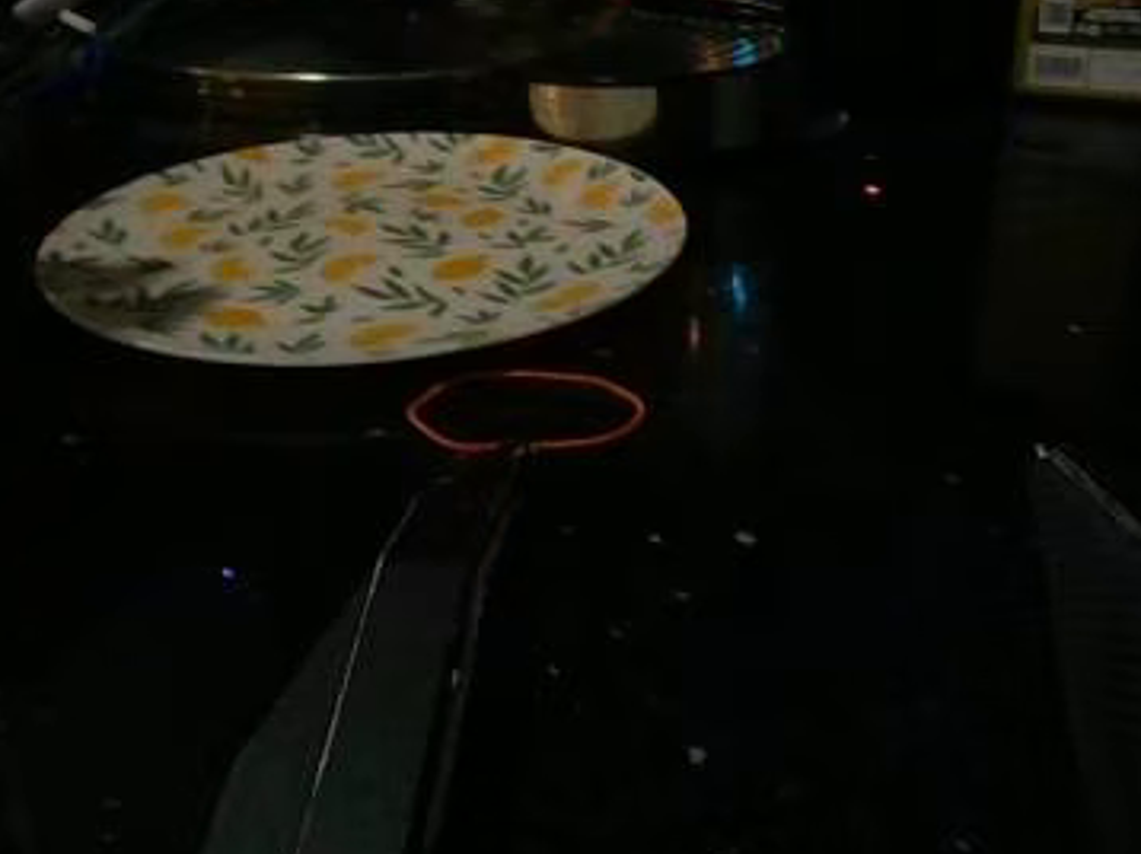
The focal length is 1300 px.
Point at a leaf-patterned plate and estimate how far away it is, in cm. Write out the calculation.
Position in the image: (380, 246)
Edge pixels: (39, 269), (684, 228)
Apparent size = √((684 - 39)² + (269 - 228)²) = 646 px
Real size ≈ 18.5 cm
Distance = focal length · real size / apparent size = 1300 · 18.5 / 646 = 37.2 cm
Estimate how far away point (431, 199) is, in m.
0.434
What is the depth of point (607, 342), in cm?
34.6
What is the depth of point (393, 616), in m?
0.081
